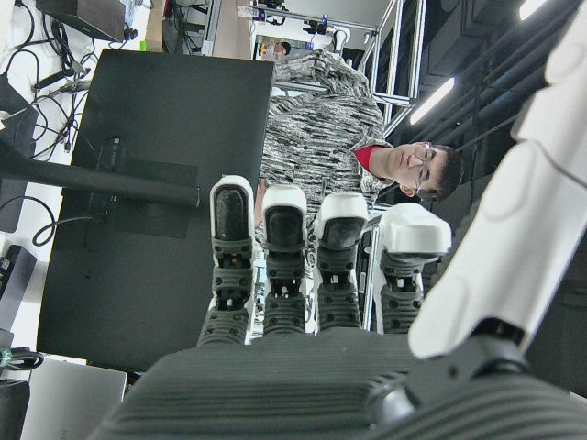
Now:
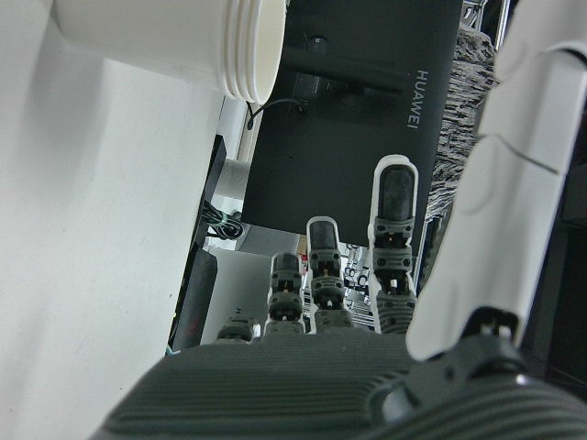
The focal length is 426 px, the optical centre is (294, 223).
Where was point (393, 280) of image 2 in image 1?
moved
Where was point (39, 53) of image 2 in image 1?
out of view
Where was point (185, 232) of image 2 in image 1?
out of view
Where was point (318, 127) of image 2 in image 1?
[118, 241]
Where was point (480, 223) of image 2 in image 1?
moved
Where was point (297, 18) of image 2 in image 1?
[95, 117]
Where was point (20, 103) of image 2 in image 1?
out of view
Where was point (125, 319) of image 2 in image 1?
out of view
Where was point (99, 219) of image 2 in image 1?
out of view
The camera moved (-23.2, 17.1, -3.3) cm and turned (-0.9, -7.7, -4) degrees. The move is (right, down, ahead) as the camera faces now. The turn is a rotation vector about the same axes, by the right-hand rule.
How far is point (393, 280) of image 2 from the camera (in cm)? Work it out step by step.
Same point in image 1: it moved, so can't triangulate
Estimated depth ≈ 19.8 cm
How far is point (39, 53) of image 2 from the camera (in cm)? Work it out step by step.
Same point in image 1: out of view, so can't triangulate
Estimated depth ≈ 23.7 cm
